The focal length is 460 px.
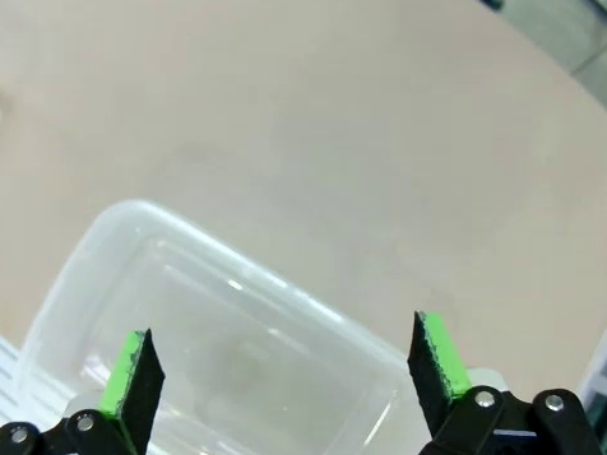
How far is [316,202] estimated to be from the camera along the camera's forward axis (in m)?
0.434

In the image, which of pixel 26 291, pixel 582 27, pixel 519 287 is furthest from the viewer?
pixel 582 27

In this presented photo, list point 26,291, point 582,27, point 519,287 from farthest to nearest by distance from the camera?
point 582,27 > point 519,287 > point 26,291

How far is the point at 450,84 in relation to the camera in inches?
17.98

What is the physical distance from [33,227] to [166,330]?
168mm

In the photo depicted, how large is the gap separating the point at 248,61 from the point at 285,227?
16.7 centimetres

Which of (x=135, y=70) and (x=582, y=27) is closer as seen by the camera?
(x=135, y=70)

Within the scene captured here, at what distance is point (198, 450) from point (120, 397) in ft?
1.166

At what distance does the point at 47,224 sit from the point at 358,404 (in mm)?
351

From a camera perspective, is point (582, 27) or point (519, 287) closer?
point (519, 287)

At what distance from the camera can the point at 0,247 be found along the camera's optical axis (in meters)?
0.397

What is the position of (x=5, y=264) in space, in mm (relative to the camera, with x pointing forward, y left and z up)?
(397, 297, -38)

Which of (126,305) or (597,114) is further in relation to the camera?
(597,114)

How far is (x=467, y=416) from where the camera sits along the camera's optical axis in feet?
0.302

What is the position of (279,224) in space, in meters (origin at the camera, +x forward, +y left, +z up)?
(0.429, 0.022, 0.002)

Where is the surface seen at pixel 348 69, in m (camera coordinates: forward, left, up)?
(0.444, -0.047, 0.158)

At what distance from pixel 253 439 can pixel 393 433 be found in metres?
0.141

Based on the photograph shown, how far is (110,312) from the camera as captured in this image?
406 mm

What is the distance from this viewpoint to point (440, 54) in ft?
1.500

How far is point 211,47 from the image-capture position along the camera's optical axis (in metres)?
0.430

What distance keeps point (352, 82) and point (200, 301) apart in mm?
258

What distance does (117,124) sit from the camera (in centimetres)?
41.5

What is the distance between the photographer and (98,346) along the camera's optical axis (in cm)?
40.3
